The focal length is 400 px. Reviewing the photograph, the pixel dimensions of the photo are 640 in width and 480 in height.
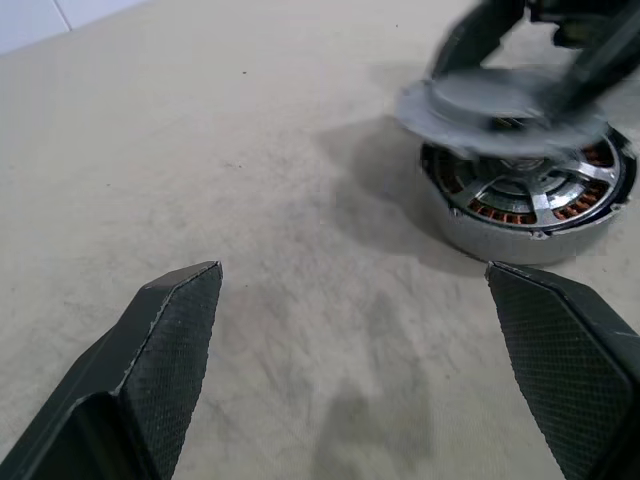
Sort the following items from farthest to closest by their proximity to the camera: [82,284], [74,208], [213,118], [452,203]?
[213,118] → [74,208] → [82,284] → [452,203]

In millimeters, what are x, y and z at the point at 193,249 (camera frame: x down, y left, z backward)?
(3, 61, -184)

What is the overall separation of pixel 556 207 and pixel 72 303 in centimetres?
20.6

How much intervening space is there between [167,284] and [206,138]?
194 mm

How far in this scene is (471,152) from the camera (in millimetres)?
138

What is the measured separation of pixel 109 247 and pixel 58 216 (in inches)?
2.05

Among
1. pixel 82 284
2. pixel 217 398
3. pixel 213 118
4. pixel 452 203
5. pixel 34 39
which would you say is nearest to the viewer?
pixel 217 398

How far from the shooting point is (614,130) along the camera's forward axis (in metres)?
0.153

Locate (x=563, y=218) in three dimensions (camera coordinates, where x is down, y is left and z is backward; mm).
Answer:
(-9, -89, -141)

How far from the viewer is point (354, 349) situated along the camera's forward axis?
139mm

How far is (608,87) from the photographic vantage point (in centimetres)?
13.7

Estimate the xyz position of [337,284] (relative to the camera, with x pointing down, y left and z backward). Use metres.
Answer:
(0.017, -0.007, -0.160)

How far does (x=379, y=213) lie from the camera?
0.185m

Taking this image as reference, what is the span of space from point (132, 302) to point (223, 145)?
18.6 cm

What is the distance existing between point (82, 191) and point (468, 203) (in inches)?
8.55

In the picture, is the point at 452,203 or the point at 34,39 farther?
the point at 34,39

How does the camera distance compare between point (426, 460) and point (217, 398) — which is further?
point (217, 398)

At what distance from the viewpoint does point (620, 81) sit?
13.5 centimetres

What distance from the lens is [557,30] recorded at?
18.4 centimetres

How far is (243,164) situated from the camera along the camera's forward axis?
0.738 ft

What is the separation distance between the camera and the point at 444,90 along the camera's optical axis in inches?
6.38

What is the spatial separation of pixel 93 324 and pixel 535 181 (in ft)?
0.620

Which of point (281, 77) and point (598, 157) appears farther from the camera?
point (281, 77)
